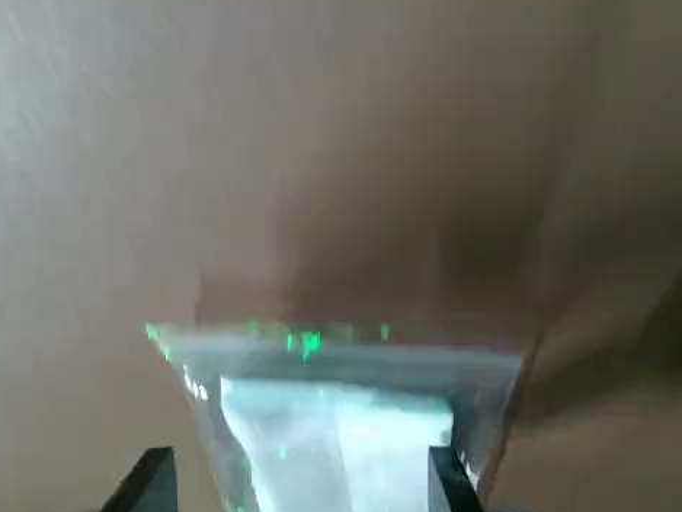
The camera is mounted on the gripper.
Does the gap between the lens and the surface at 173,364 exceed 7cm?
Yes
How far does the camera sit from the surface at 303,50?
Close to 3.8in.
